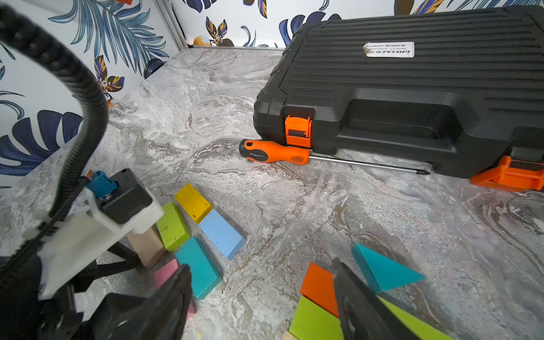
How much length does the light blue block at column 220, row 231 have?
6.3 cm
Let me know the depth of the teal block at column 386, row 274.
17.0 cm
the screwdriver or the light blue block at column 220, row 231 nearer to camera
the light blue block
